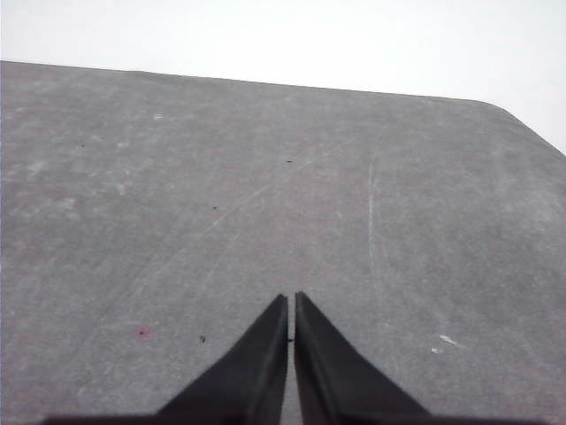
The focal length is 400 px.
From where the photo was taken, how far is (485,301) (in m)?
0.295

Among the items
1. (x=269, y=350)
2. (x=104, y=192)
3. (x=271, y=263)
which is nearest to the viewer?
(x=269, y=350)

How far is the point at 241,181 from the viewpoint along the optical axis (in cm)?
40.8

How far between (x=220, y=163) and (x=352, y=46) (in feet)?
1.211

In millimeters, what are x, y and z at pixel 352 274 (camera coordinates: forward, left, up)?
(305, -47, -48)

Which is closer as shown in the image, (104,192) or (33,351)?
(33,351)

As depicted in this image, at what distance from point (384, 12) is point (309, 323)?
2.159 feet

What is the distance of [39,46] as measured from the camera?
2.163ft

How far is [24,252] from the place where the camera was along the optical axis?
0.293m

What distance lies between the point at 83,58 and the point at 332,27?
16.43 inches

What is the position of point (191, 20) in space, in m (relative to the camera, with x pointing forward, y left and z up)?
(0.644, 0.159, 0.305)

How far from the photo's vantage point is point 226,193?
0.386 meters

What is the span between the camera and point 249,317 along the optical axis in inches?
10.31

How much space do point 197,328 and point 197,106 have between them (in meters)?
0.395

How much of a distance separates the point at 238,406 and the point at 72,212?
0.322 m

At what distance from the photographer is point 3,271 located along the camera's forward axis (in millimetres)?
276

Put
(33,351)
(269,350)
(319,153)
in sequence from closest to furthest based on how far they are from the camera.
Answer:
(269,350)
(33,351)
(319,153)

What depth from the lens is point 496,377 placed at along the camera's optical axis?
0.241 metres

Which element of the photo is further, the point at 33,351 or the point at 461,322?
the point at 461,322

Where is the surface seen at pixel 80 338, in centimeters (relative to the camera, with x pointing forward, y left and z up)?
(23.7, 12.4, -7.5)

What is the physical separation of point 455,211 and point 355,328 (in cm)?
19.8

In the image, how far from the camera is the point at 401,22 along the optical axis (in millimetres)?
650

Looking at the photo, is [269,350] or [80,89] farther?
[80,89]
